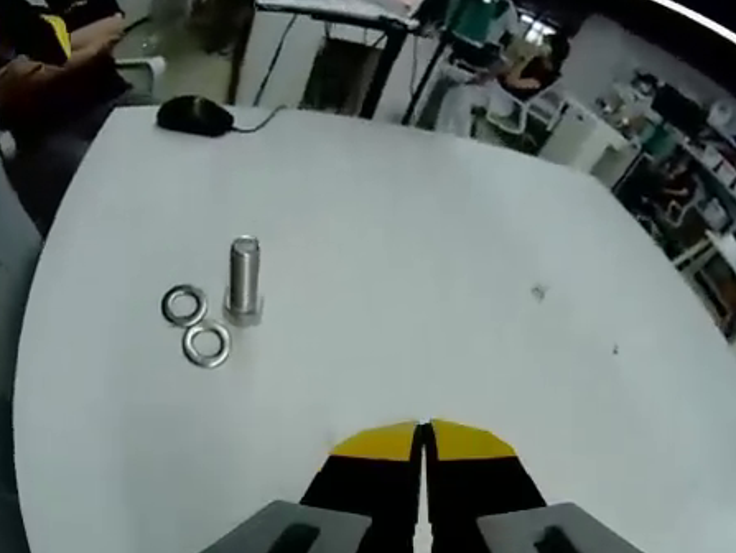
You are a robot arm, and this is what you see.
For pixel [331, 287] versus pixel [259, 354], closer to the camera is pixel [259, 354].
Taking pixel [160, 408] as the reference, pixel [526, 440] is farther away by 2.4 inches.
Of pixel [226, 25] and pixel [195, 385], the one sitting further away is pixel [226, 25].
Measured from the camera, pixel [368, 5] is 20.7 inches away.
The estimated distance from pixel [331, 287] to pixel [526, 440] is 8.3 inches.
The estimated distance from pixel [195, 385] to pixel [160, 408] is 1.2 inches.
